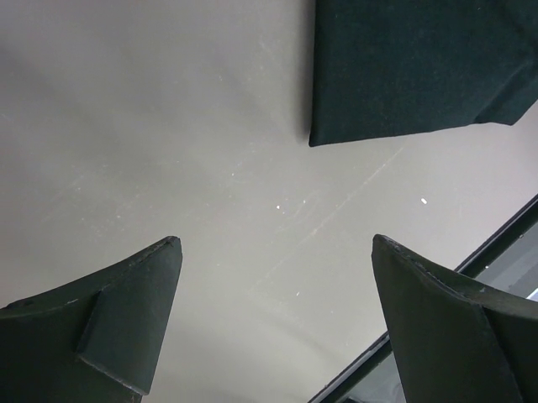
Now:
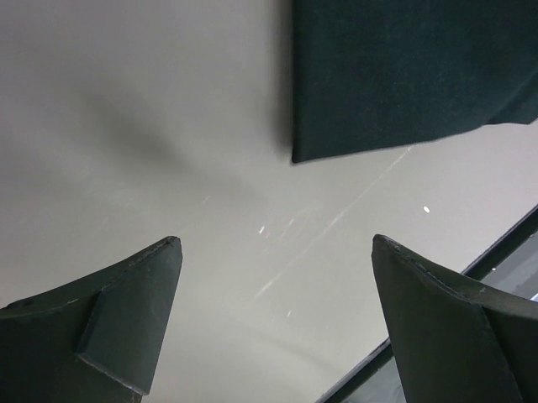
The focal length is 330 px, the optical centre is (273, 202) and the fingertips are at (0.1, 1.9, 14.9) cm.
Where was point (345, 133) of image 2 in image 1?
[356, 118]
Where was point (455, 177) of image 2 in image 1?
[449, 171]
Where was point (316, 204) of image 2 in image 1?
[327, 187]
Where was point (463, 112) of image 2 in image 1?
[454, 106]
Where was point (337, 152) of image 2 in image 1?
[348, 137]
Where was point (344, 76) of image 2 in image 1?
[357, 70]
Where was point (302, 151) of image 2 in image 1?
[318, 134]
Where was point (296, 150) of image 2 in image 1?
[313, 133]
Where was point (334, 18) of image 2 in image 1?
[351, 21]
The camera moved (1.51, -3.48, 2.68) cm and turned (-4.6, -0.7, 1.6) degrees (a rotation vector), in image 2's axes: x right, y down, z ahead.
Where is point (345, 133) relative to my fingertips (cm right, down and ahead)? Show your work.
Same point in image 1: (356, 118)
Lens distortion: small
With the camera's turn undone = (356, 118) rotated by (4.6, 0.7, -1.6) degrees = (360, 86)
Shift in y = 86 - 133 = -47 px
Pixels from centre = 86 - 202 = -116 px
Depth = (focal length · move down - pixels from centre · move ahead) / shift = (330 · (-3.48) - (-116) · 2.68) / (-47) = (-1148.4 - (-310.88)) / (-47) = -837.52 / (-47) = 17.8 cm
Right of the camera = (x - centre x) · depth / focal length = (345 - 273) · 17.8 / 330 = 3.9 cm
Down from the camera = (y - centre y) · depth / focal length = (133 - 202) · 17.8 / 330 = -3.7 cm
From the fingertips = (right, down, depth) - fingertips = (3.9, -3.7, 17.8) - (0.1, 1.9, 14.9) = (3.8, -5.6, 2.9) cm
Between the fingers? no
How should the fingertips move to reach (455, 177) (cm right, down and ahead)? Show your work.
Same point in image 1: (449, 171)
Lens distortion: small
With the camera's turn undone = (449, 171) rotated by (4.6, 0.7, -1.6) degrees = (455, 139)
Shift in y = 139 - 177 = -38 px
Pixels from centre = 139 - 202 = -63 px
Depth = (focal length · move down - pixels from centre · move ahead) / shift = (330 · (-3.48) - (-63) · 2.68) / (-38) = (-1148.4 - (-168.84)) / (-38) = -979.56 / (-38) = 25.8 cm
Right of the camera ≈ 14.4 cm
Down from the camera ≈ -1.9 cm
From the fingertips = (right, down, depth) - fingertips = (14.4, -1.9, 25.8) - (0.1, 1.9, 14.9) = (14.3, -3.8, 10.9) cm
Between the fingers? no
